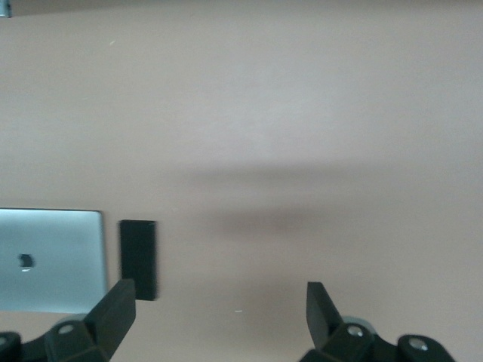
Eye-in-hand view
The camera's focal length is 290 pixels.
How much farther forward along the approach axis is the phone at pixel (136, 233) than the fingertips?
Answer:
38.2 centimeters more.
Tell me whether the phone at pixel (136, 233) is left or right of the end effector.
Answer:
From what I can see, left.
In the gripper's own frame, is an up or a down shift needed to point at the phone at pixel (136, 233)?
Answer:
Go down.
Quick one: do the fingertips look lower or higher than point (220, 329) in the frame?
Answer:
The fingertips are higher in the frame.
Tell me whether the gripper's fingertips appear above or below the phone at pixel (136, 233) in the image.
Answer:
The gripper's fingertips appear below the phone at pixel (136, 233) in the image.
